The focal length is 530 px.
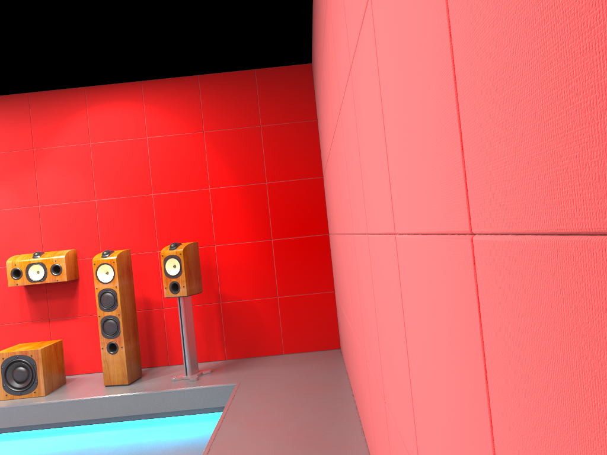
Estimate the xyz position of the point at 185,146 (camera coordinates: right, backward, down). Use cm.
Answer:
(-103, -459, -71)

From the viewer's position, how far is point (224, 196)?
458 cm

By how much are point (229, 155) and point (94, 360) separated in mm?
2134

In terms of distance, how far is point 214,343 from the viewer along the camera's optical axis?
4564mm

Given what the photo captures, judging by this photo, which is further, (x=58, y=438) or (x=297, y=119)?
(x=297, y=119)

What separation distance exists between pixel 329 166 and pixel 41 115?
110 inches

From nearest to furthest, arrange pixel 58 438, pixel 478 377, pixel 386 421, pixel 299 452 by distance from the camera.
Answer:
pixel 478 377 → pixel 386 421 → pixel 299 452 → pixel 58 438

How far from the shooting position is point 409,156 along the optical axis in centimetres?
85

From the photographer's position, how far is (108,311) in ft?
13.3

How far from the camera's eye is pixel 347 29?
1551mm

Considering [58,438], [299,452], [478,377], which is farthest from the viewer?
[58,438]

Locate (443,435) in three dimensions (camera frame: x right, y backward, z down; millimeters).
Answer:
(215, -809, 321)

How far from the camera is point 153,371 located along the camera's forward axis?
14.5ft

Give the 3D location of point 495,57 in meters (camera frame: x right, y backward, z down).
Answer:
(0.16, -0.45, -0.15)

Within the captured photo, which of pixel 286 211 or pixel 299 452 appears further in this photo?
pixel 286 211

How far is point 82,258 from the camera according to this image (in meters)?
4.58

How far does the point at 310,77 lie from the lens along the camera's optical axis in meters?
4.58

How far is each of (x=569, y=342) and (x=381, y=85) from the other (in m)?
0.78

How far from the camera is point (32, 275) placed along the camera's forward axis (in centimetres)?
437

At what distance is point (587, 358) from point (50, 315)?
4.91 metres

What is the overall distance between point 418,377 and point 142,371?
3932 millimetres

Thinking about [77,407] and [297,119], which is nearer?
[77,407]

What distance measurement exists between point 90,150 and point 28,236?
924mm
